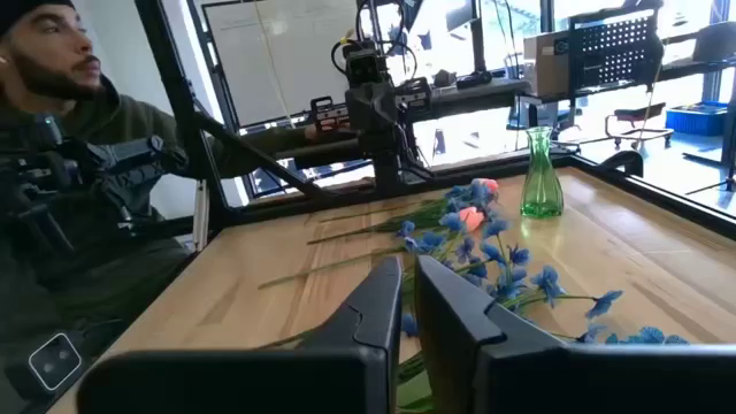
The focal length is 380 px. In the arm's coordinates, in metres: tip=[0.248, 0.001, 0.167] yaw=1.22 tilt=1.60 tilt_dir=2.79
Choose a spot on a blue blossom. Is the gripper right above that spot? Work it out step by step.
Blue blossom: pixel (604, 300)
Spot straight below the gripper: below the image
Error right in the image ≈ 0.173 m
Error up in the image ≈ 0.204 m
Image right, in the arm's axes = (cos(yaw), sin(yaw)) = (cos(1.22), sin(1.22)) = (0.344, 0.939)
Image up, in the arm's axes = (-sin(yaw), cos(yaw)) = (-0.939, 0.344)
Move = error right × image right + error up × image up = 0.173 × (0.344, 0.939) + 0.204 × (-0.939, 0.344) = (-0.132, 0.233) m
New position = tip + move = (0.248, 0.001) + (-0.132, 0.233) = (0.116, 0.234) m
Distance to move = √((-0.132)² + 0.233²) = 0.268 m
Lined up (within 0.02 m)? 0.268 ≥ 0.02, so no
